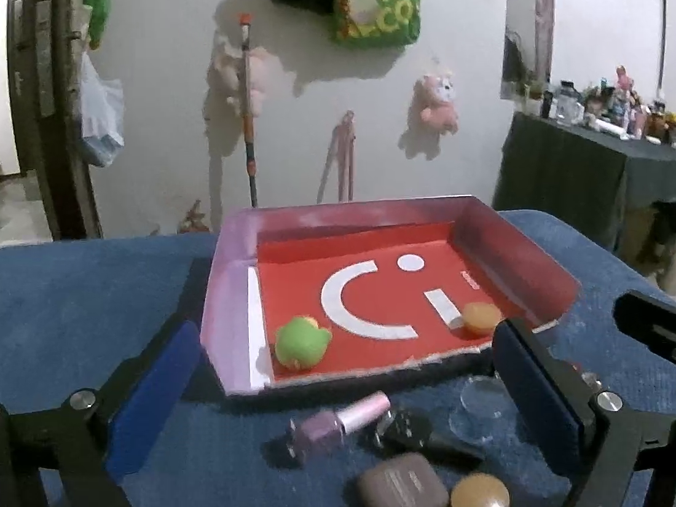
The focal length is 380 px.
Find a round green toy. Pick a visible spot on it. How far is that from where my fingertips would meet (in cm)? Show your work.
Where the fingertips would meet: pixel (342, 312), depth: about 13.1 cm
Round green toy: pixel (300, 343), depth: about 28.4 cm
Ahead = object depth - fingertip depth = 28.4 - 13.1 = 15.3 cm
Right of the fingertips: about -3.3 cm
Down from the fingertips: about 6.7 cm
Distance = sqrt(ahead^2 + right^2 + down^2) = sqrt(15.3^2 + (-3.3)^2 + 6.7^2) = 17.0 cm
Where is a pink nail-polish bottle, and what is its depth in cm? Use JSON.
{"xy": [338, 426], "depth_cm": 21.7}
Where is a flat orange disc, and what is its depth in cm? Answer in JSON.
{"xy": [479, 499], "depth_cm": 17.1}
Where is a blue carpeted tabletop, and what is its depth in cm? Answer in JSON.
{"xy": [39, 313], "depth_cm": 31.7}
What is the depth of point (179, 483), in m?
0.188
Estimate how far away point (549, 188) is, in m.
1.386
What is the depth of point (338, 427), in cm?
21.7
